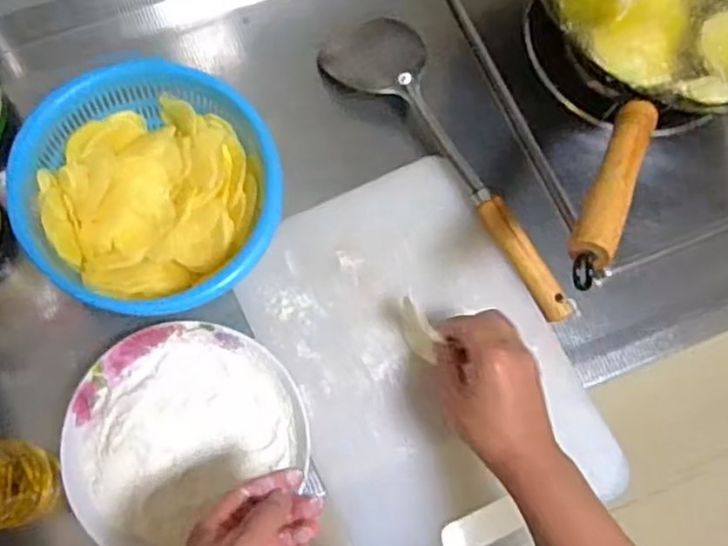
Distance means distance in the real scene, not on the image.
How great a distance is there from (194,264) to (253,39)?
0.877 feet

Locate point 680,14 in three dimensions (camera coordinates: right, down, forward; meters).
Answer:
(0.278, -0.230, 0.657)

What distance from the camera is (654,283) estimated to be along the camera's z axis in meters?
0.671

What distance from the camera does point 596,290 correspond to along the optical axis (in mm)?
670

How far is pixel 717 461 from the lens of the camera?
5.537ft

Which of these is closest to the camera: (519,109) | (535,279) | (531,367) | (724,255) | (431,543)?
(531,367)

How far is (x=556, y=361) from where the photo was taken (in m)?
0.630

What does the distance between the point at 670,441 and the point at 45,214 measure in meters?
1.585

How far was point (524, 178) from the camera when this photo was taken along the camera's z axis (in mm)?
682

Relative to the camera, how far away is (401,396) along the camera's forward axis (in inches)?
23.79

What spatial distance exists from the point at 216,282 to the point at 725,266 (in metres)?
0.821

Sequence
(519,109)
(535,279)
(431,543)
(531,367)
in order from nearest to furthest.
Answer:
(531,367) → (431,543) → (535,279) → (519,109)

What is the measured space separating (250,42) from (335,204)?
0.683 feet

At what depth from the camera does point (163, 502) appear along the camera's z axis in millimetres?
538

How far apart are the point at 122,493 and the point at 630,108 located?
1.661 ft

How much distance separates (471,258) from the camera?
64.7 centimetres

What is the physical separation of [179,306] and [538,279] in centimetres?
31.7

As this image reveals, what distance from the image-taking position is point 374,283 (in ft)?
2.066

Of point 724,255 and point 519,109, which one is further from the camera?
point 724,255

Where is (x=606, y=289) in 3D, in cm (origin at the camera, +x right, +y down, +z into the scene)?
(22.2, 1.6, 67.0)

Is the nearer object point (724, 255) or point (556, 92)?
point (556, 92)

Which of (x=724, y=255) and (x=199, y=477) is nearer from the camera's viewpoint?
(x=199, y=477)

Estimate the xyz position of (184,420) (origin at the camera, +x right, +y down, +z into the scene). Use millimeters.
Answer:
(-152, 124, 560)
